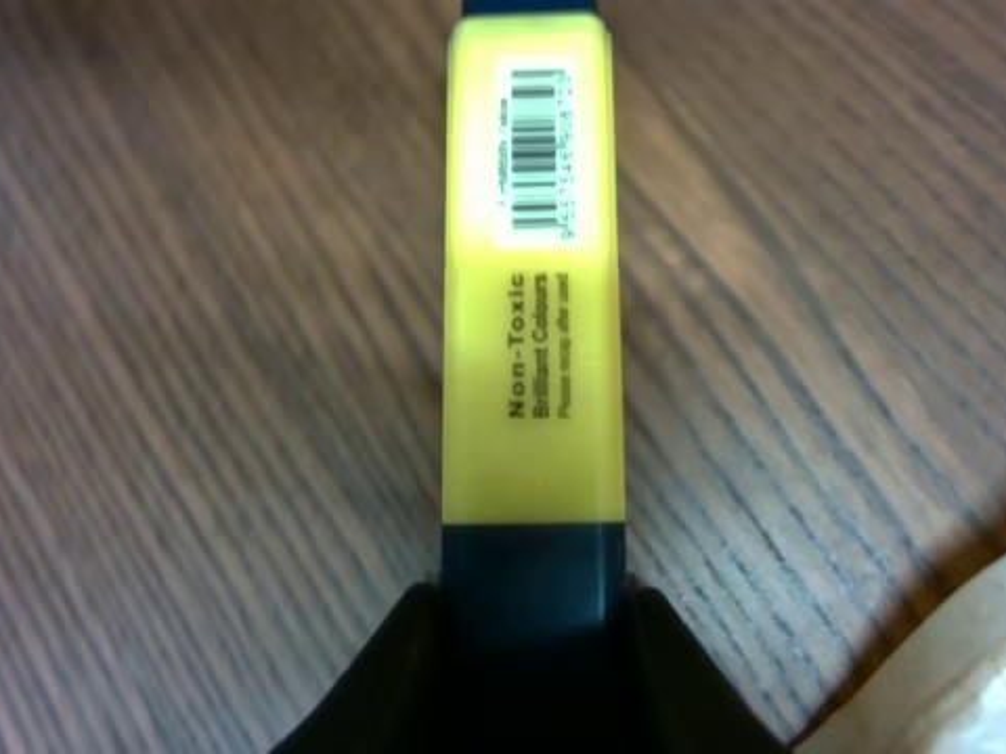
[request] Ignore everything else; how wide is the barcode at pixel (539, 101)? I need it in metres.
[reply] 0.010
